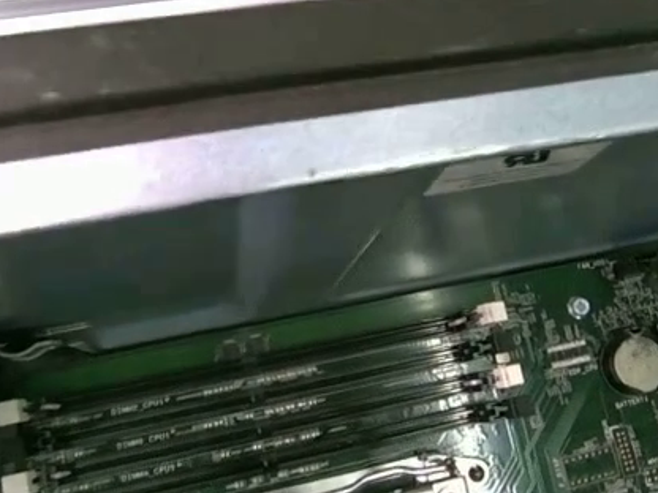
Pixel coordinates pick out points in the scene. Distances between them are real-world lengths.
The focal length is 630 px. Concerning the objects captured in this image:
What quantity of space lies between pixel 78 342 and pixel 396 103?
14.9 cm

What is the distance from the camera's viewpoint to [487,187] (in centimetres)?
11.7

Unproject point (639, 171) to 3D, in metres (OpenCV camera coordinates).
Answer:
(0.063, -0.015, 0.129)

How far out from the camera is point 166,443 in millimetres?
190

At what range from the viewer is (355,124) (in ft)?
0.206

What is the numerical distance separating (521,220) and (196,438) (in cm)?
11.7

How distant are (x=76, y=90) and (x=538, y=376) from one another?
0.194 metres

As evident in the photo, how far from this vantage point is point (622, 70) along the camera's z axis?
7.0 cm

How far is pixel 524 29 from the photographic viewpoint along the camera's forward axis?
0.221ft

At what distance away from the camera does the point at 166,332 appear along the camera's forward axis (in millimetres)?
191

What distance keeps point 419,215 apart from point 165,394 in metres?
0.111

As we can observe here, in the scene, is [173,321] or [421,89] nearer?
[421,89]

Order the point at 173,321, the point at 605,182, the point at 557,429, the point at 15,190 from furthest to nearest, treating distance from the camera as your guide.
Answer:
the point at 557,429 > the point at 173,321 > the point at 605,182 > the point at 15,190

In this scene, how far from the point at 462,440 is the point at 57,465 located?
128 millimetres

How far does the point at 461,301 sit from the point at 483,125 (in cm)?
15.7

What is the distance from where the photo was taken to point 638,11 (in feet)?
0.232

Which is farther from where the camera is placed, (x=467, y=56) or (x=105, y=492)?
(x=105, y=492)

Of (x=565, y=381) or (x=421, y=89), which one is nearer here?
(x=421, y=89)

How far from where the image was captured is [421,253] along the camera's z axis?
0.163 metres

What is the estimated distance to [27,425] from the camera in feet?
0.572

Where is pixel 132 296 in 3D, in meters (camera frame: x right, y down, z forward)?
(-0.045, 0.012, 0.143)

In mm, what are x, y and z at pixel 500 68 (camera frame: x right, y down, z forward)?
(18, -18, 67)

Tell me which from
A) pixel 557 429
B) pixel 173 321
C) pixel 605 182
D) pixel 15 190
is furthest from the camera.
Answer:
pixel 557 429
